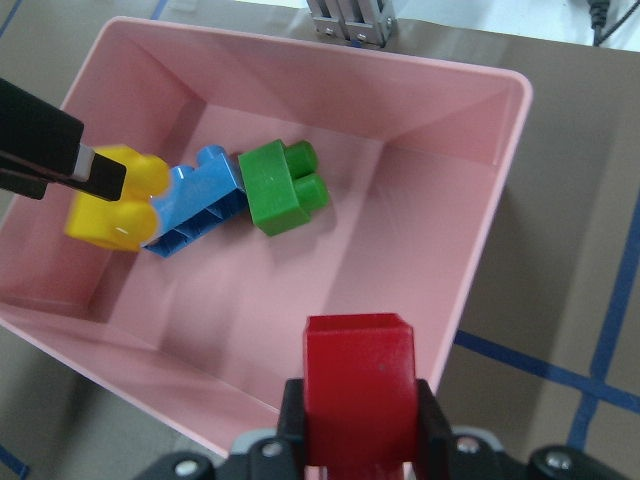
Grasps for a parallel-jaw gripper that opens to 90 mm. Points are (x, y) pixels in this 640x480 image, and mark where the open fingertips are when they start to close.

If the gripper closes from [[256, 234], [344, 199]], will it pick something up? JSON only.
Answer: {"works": true}

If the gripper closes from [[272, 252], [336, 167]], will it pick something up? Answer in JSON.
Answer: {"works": true}

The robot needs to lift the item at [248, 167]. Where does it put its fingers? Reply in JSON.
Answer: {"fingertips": [[252, 229], [343, 186]]}

